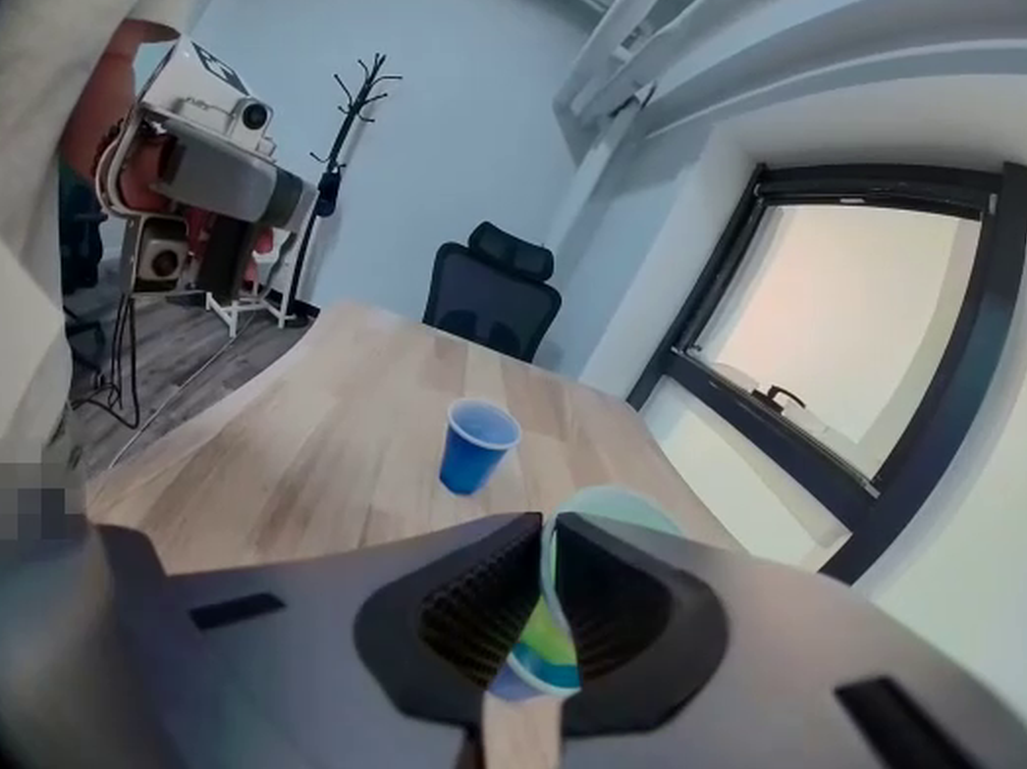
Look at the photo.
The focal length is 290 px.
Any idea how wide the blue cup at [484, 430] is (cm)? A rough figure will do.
Looks like 6 cm.
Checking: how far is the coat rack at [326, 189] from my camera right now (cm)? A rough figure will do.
I'd estimate 131 cm.
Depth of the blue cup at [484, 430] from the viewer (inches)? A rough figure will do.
Estimated at 11 in.
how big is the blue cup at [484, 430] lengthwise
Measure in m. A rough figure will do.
I'd guess 0.09 m.
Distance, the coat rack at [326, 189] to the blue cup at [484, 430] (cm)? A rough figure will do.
I'd say 193 cm.
